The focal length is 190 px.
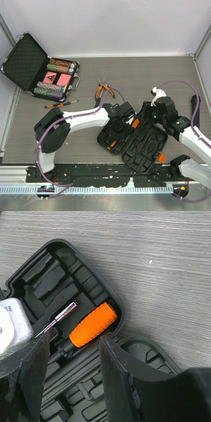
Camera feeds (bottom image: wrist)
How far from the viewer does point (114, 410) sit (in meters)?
0.087

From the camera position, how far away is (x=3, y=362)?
0.083 meters

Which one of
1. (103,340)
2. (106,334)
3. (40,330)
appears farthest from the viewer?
(40,330)

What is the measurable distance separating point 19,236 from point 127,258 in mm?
171

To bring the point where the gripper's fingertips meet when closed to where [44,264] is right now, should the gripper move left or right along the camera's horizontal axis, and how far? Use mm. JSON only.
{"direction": "left", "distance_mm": 55}

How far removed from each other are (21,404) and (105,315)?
160mm

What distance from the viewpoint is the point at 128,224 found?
0.239 m

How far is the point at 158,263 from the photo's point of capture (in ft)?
0.763

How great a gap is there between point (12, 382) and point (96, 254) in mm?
216

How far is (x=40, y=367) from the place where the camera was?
4.16 inches

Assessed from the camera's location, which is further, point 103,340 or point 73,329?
point 73,329

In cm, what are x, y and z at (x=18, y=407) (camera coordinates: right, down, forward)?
(-3.3, 3.4, 6.7)

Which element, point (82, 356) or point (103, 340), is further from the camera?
point (82, 356)

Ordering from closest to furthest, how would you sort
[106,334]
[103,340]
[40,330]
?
[103,340] → [106,334] → [40,330]

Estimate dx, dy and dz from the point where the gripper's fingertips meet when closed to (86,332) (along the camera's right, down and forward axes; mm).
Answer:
(2, 1, 80)

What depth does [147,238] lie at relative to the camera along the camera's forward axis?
0.234 m

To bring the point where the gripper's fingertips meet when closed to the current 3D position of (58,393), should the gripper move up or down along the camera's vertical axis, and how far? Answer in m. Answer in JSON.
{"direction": "down", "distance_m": 0.082}

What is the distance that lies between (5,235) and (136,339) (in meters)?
0.254

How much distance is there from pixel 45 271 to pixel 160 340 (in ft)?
0.548

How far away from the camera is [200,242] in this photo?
22.3 cm

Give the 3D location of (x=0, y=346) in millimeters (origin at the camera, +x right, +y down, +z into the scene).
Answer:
(-72, 21, 120)

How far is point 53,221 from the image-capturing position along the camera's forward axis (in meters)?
0.261

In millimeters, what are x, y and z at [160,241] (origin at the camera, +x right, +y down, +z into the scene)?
(63, -87, 232)

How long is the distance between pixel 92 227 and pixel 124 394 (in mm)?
232

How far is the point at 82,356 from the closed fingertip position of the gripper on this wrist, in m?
0.092

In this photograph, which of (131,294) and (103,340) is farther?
(131,294)

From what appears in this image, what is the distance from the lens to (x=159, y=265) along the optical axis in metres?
0.233
